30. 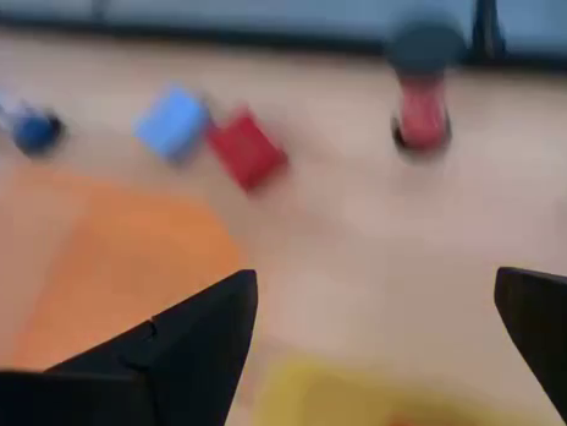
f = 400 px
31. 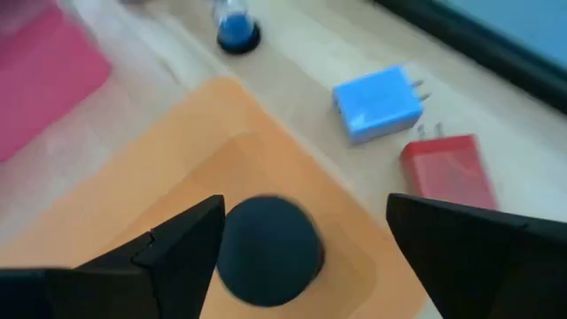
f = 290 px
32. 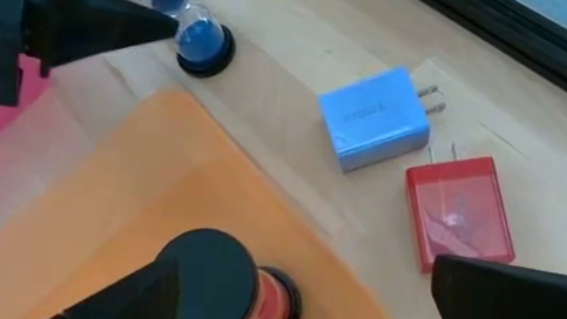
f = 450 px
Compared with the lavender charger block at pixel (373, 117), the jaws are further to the left in the image.
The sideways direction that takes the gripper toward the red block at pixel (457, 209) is right.
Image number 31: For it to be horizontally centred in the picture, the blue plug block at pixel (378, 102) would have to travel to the left.
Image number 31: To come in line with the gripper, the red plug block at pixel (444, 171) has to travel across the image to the left.
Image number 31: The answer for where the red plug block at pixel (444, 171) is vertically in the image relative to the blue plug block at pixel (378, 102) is down.
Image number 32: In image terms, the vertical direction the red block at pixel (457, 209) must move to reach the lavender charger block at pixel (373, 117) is up.
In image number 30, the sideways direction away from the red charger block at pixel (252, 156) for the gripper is right.
